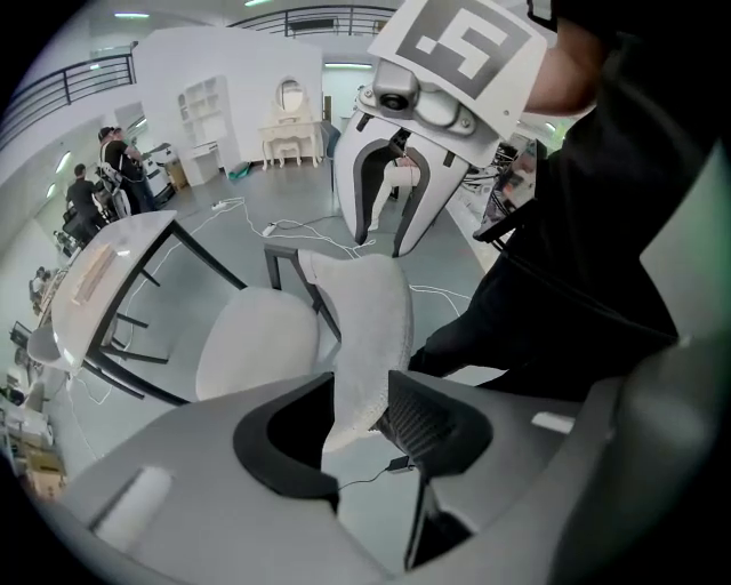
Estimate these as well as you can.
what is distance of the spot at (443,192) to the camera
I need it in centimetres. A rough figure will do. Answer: 11 cm from the camera.
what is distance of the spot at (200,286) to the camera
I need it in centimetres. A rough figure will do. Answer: 109 cm from the camera.
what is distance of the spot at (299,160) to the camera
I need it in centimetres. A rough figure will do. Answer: 258 cm from the camera.
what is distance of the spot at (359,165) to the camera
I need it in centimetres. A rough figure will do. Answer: 12 cm from the camera.
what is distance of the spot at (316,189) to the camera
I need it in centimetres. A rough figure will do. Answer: 202 cm from the camera.
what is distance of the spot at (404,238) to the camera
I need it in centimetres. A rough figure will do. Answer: 14 cm from the camera.
